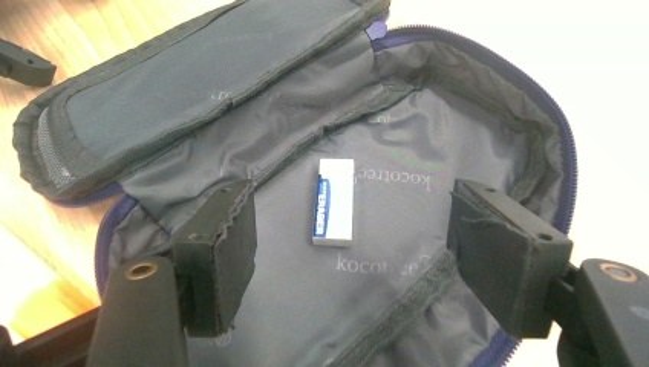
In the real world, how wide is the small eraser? Approx. 0.017 metres
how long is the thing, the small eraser Approx. 0.043 metres
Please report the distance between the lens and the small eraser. Approx. 0.159 metres
